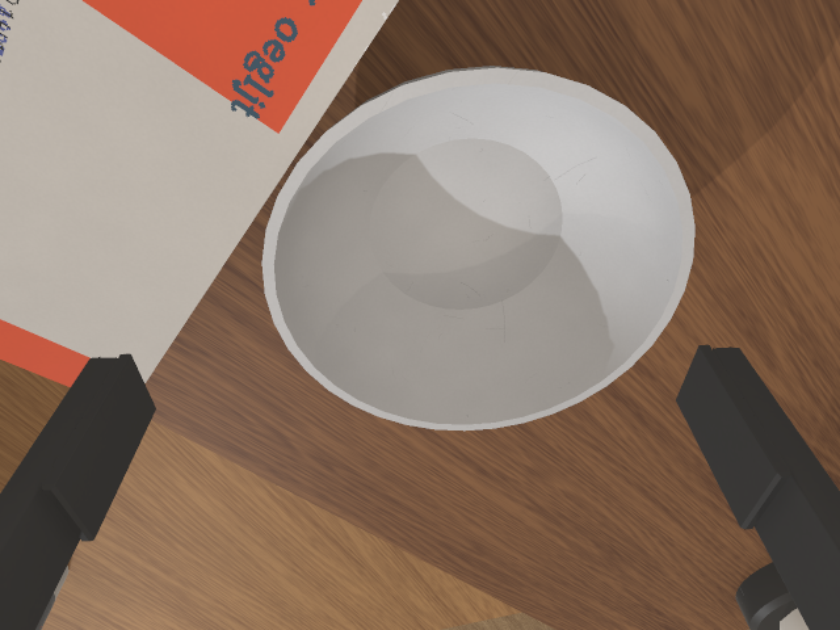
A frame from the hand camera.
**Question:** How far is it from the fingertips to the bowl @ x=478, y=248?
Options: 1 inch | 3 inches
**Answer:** 3 inches

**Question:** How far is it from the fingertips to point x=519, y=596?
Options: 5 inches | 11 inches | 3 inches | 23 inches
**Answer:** 11 inches

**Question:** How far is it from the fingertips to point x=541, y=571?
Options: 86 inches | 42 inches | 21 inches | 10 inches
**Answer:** 10 inches

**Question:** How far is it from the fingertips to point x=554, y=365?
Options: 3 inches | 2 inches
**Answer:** 3 inches

